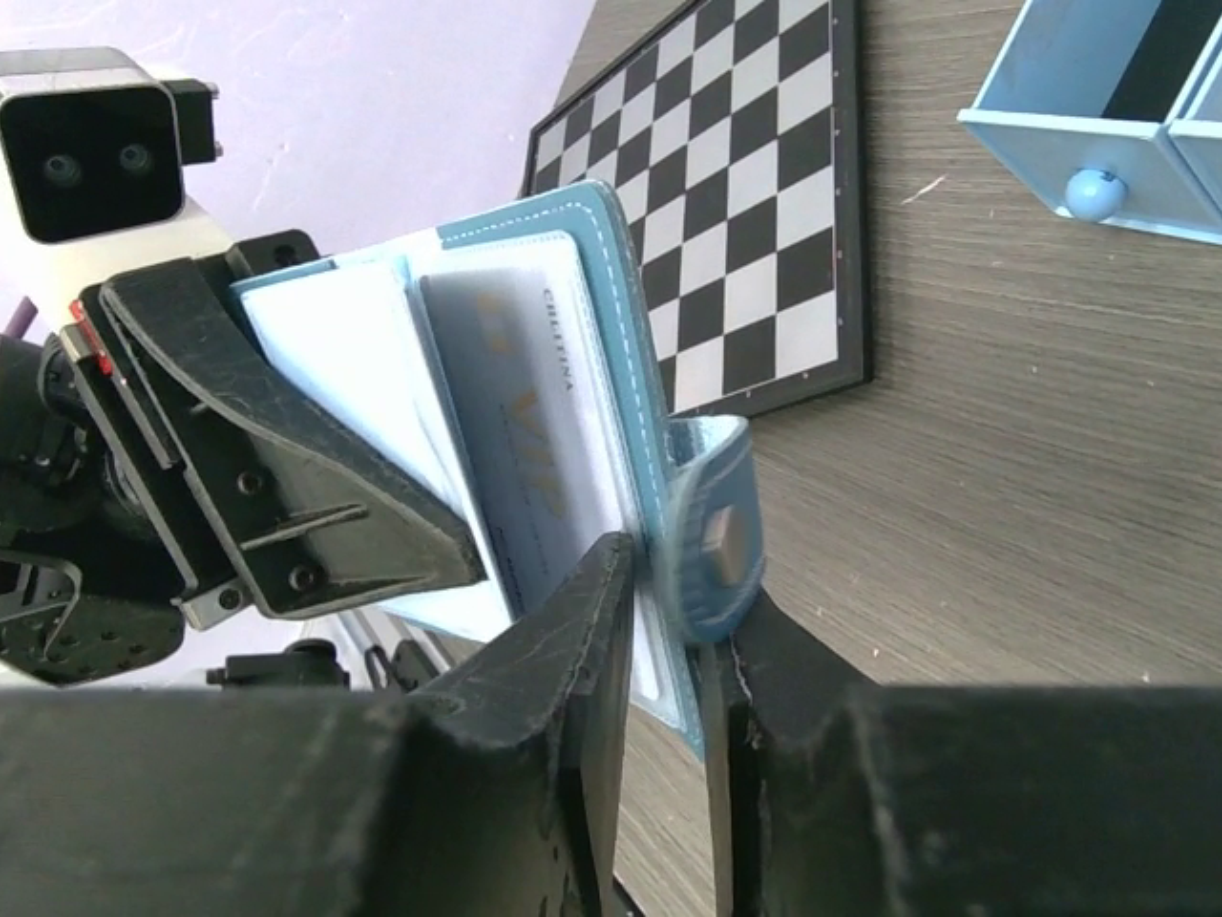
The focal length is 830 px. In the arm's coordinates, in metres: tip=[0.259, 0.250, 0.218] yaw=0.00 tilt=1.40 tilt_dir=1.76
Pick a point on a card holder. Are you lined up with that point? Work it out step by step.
Card holder: pixel (319, 297)
Going straight down, the gripper lands at: (1109, 691)
Offset right in the image ~ -0.061 m
Offset up in the image ~ 0.063 m
Image right, in the arm's axes = (cos(yaw), sin(yaw)) = (cos(0.00), sin(0.00)) = (1.000, 0.000)
Image up, in the arm's axes = (-sin(yaw), cos(yaw)) = (0.000, 1.000)
Move = offset right * image right + offset up * image up = -0.061 * (1.000, 0.000) + 0.063 * (0.000, 1.000) = (-0.061, 0.063) m
Target = tip + move = (0.259, 0.250) + (-0.061, 0.063) = (0.198, 0.313) m
Distance to move = sqrt((-0.061)**2 + 0.063**2) = 0.088 m
Lined up (within 0.02 m)? 0.088 >= 0.02, so no
